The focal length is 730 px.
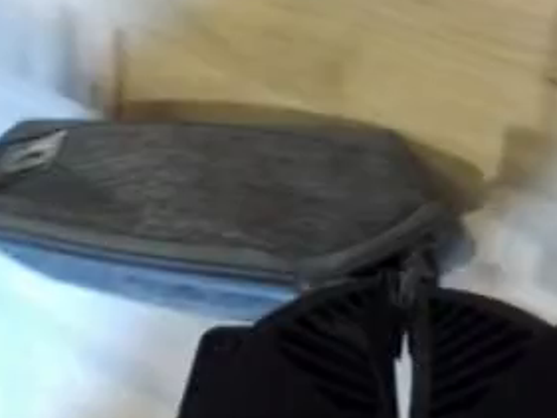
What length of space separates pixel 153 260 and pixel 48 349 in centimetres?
25.1

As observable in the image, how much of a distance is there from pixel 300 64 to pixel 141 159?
78 millimetres

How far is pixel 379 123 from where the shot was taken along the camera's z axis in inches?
12.10

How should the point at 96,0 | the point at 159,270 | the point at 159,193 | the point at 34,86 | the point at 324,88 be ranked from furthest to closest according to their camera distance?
the point at 34,86 → the point at 96,0 → the point at 324,88 → the point at 159,193 → the point at 159,270

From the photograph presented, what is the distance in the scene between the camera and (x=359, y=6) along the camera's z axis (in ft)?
0.97

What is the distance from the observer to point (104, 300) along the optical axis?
43.5cm

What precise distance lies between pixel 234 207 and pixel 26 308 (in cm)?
25.0

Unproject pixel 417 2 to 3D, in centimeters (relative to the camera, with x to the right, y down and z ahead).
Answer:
(5.4, -8.1, 28.3)

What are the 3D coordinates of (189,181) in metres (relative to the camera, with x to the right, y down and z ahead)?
(-0.033, -0.011, 0.289)

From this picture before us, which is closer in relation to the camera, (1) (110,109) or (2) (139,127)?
(2) (139,127)

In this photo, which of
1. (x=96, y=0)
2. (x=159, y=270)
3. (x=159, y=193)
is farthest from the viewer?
(x=96, y=0)

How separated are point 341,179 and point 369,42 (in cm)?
6.4

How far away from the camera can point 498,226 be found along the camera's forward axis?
29.2 centimetres

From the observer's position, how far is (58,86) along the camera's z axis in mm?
399

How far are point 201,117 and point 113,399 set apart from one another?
0.657 feet

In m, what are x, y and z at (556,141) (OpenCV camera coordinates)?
(0.107, -0.026, 0.269)

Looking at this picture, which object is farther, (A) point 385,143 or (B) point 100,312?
(B) point 100,312

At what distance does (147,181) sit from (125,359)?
0.18 m

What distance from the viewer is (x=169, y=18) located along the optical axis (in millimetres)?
348

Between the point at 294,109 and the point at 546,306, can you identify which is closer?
the point at 546,306

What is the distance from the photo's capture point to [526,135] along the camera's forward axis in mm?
274

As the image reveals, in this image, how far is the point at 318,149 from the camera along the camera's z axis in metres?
0.30

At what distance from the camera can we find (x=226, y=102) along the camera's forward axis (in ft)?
1.13
